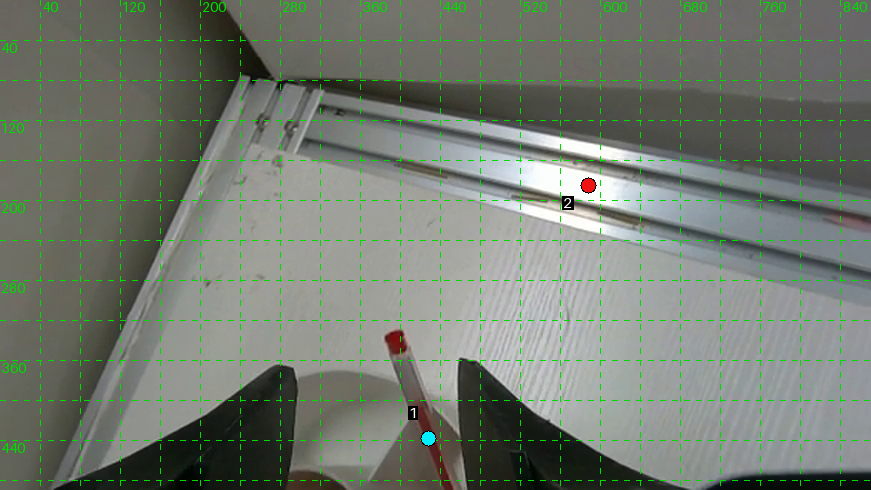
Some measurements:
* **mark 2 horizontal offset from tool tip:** right: 12 cm
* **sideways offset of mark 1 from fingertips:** right: 2 cm
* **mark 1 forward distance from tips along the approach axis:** 3 cm
